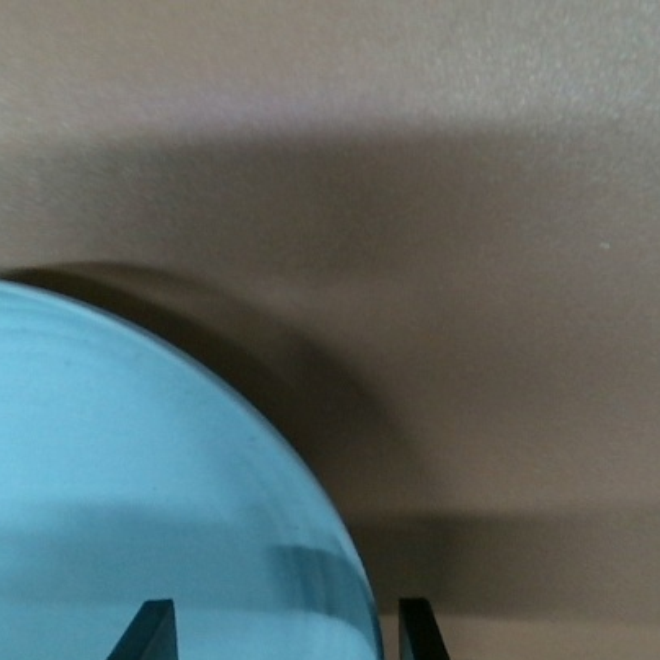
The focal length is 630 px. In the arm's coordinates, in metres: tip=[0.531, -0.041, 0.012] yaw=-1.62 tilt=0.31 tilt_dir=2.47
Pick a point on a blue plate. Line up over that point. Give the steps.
Blue plate: pixel (25, 469)
Spot straight below the gripper: (300, 585)
Gap right in the image ≈ -0.081 m
Gap up in the image ≈ 0.029 m
Image right, in the arm's axes = (cos(yaw), sin(yaw)) = (cos(-1.62), sin(-1.62)) = (-0.049, -0.999)
Image up, in the arm's axes = (-sin(yaw), cos(yaw)) = (0.999, -0.049)
Move = gap right × image right + gap up × image up = -0.081 × (-0.049, -0.999) + 0.029 × (0.999, -0.049) = (0.033, 0.079) m
New position = tip + move = (0.531, -0.041) + (0.033, 0.079) = (0.564, 0.038) m
Length of the move = √(0.033² + 0.079²) = 0.086 m
Lined up to begin with (within 0.02 m)? 0.086 ≥ 0.02, so no
